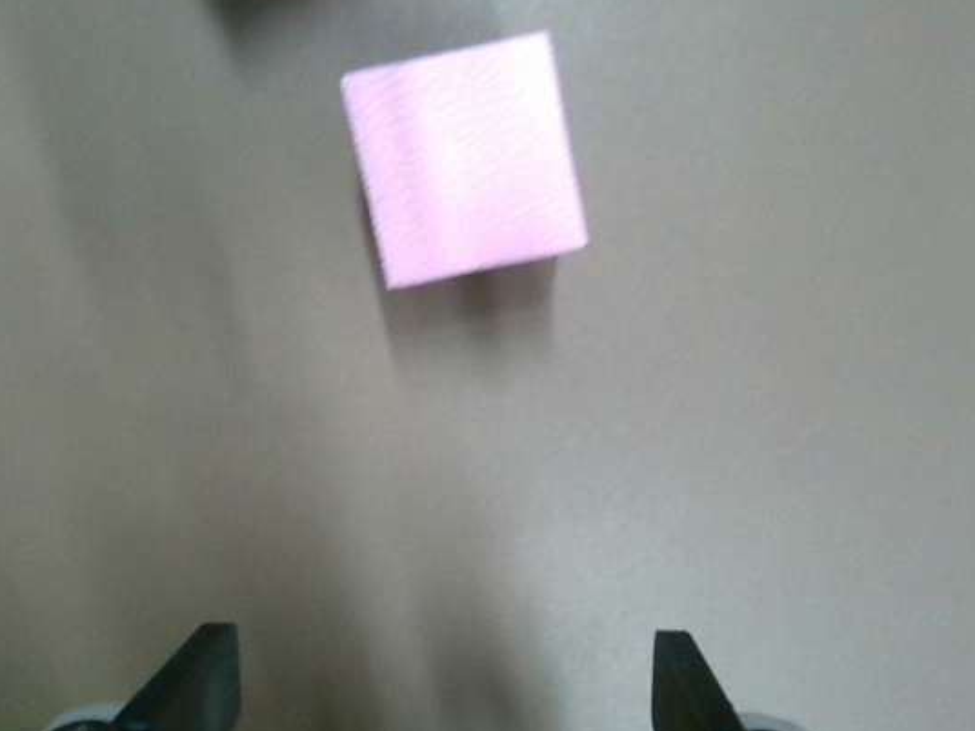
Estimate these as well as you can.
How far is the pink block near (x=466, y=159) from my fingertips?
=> Roughly 13.5 centimetres.
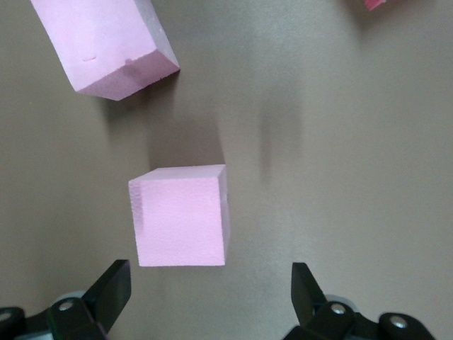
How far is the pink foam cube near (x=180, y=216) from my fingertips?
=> Roughly 4.2 centimetres.
